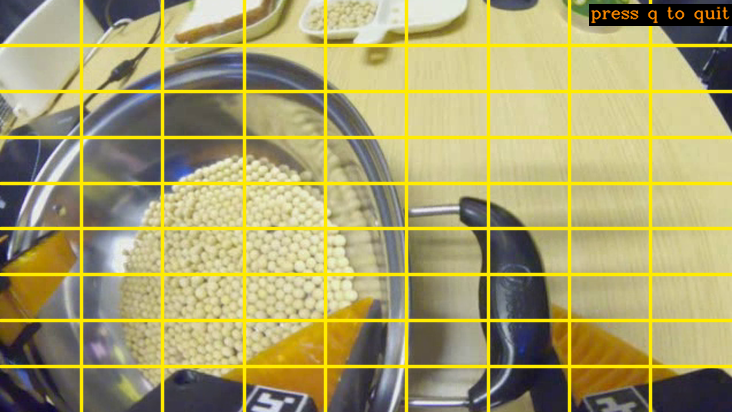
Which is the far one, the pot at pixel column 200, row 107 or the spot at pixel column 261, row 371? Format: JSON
{"result": "pot at pixel column 200, row 107"}
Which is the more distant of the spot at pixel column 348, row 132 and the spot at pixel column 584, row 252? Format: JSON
{"result": "spot at pixel column 584, row 252"}
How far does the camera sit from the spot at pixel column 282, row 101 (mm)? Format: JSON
{"result_mm": 173}
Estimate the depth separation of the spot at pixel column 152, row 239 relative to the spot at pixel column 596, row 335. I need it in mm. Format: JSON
{"result_mm": 135}
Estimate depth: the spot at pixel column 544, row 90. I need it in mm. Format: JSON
{"result_mm": 232}
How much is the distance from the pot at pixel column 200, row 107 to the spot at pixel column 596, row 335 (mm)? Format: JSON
{"result_mm": 233}
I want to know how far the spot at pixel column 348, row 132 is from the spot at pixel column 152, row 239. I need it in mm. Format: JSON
{"result_mm": 182}
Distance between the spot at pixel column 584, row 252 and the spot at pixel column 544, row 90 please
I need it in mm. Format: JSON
{"result_mm": 139}
